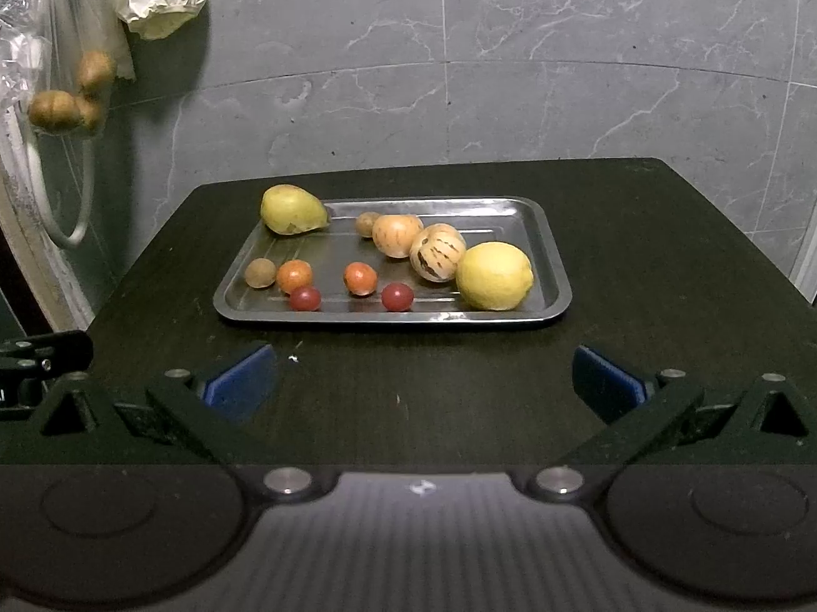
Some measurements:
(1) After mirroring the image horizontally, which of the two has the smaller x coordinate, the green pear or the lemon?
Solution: the lemon
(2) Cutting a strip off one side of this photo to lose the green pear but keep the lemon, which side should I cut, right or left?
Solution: left
